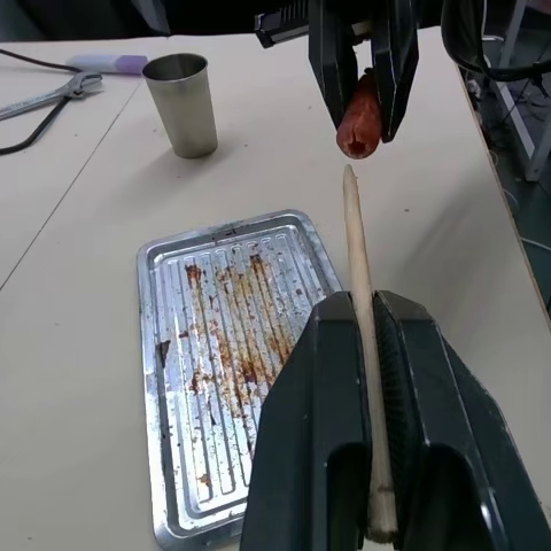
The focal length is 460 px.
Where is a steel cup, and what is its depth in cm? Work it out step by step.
Pixel: (183, 103)
Endpoints: (173, 54), (187, 157)
Span in the image = sqrt((187 - 173)^2 + (157 - 54)^2) = 104 px
Actual span ≈ 9.4 cm
Depth = focal length * actual span / span in the image = 460 * 9.4 / 104 = 41.6 cm
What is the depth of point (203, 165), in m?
0.450
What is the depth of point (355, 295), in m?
0.094
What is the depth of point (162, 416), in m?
0.261
